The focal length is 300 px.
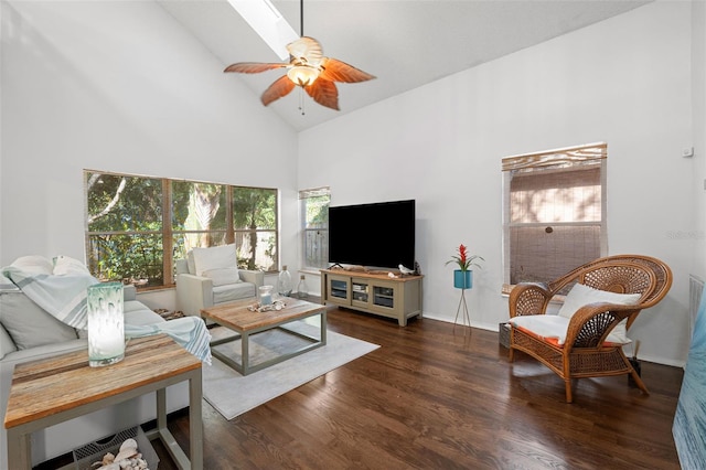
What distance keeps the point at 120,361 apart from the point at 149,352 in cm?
12

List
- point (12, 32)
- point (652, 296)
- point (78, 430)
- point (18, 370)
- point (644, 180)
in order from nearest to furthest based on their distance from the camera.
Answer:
point (18, 370) → point (78, 430) → point (652, 296) → point (644, 180) → point (12, 32)

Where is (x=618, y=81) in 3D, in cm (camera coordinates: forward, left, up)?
(285, -250, 145)

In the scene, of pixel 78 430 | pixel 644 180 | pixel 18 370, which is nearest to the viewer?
pixel 18 370

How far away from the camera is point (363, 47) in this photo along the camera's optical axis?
3.80 meters

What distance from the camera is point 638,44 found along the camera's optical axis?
2.75 m

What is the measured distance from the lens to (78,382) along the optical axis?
3.98 feet

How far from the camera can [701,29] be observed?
2.32m

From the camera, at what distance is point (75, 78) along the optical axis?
360cm

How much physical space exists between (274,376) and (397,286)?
191 centimetres

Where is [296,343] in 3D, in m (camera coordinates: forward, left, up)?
(3.19, 0.60, -1.15)

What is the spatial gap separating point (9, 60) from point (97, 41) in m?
0.90

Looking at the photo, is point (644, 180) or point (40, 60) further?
point (40, 60)

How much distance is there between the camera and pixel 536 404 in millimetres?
2072

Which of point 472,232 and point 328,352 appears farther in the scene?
point 472,232

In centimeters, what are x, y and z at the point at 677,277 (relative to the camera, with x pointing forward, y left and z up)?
(260, -279, -37)

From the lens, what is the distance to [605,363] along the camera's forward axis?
2188 millimetres

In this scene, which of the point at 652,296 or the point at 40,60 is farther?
the point at 40,60

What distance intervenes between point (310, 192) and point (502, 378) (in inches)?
172

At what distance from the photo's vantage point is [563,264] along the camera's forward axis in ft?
10.6

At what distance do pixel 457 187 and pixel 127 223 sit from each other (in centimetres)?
441

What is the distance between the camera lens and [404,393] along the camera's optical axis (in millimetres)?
2230

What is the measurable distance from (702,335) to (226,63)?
6.07 m
